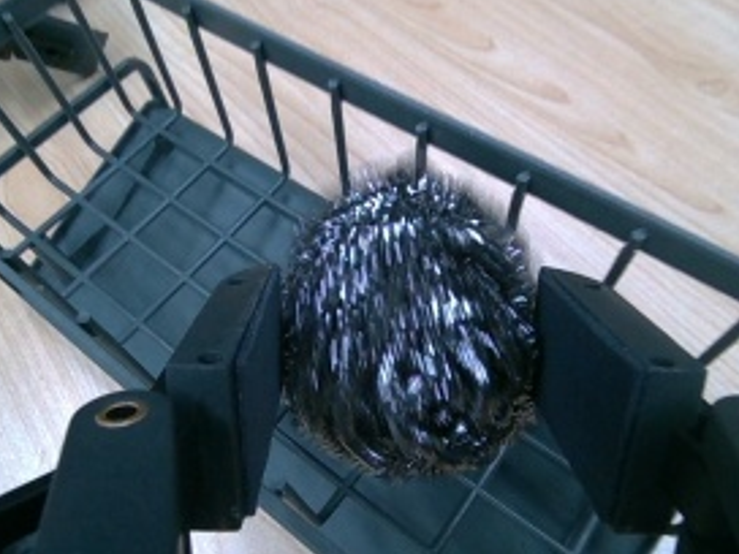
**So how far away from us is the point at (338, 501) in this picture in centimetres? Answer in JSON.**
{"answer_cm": 16.4}

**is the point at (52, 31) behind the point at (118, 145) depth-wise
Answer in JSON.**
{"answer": true}

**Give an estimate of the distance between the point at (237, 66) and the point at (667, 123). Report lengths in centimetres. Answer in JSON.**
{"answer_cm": 20.9}

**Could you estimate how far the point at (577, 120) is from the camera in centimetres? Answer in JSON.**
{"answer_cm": 27.2}

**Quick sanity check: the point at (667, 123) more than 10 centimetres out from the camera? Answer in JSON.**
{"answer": true}

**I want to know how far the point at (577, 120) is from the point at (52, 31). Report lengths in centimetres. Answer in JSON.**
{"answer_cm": 24.3}

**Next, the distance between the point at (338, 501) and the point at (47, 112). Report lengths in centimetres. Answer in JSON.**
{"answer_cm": 25.1}

